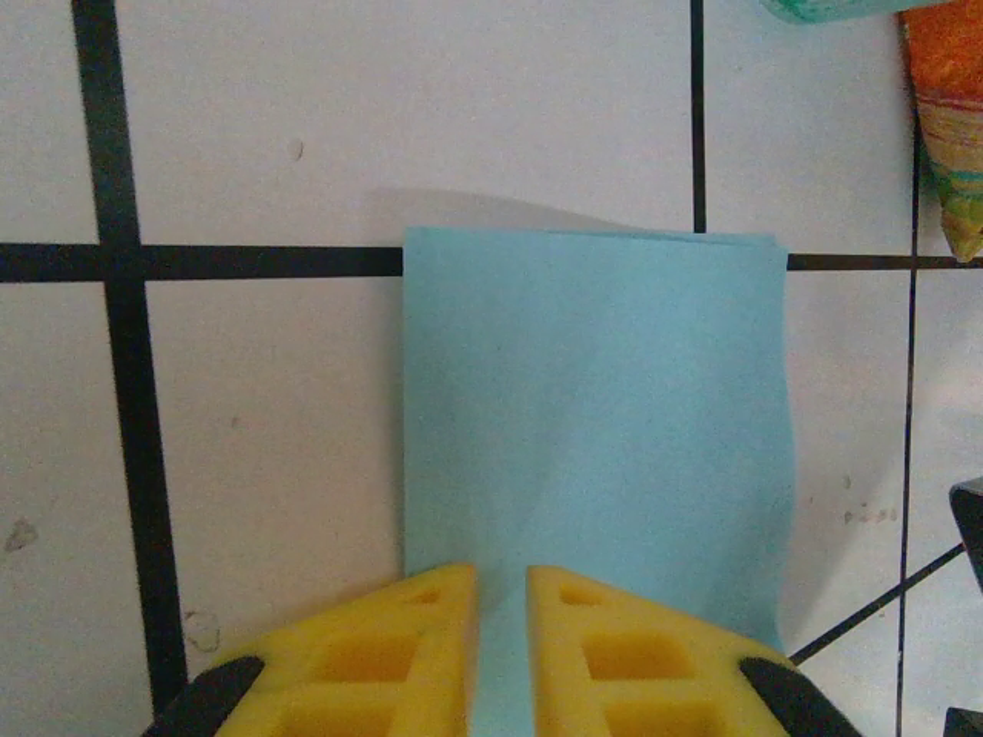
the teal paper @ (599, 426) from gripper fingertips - 3.4 centimetres
